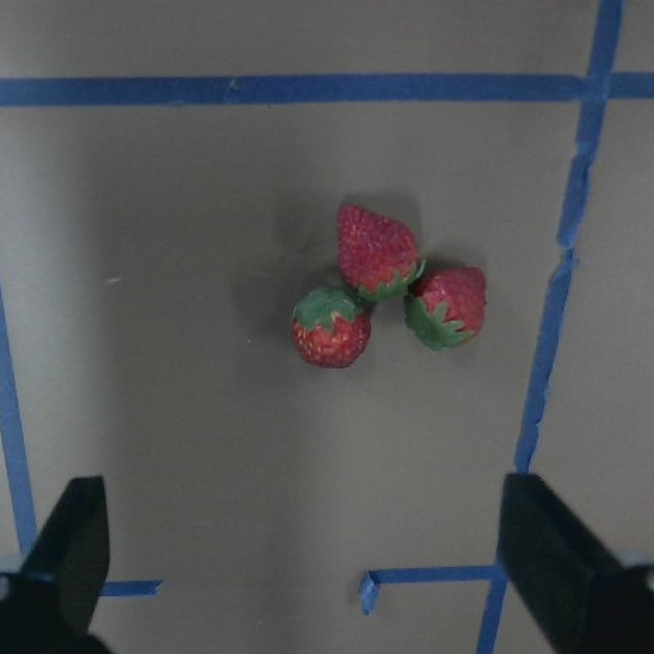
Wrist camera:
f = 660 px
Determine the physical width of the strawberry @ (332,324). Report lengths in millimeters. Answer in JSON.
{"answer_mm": 30}
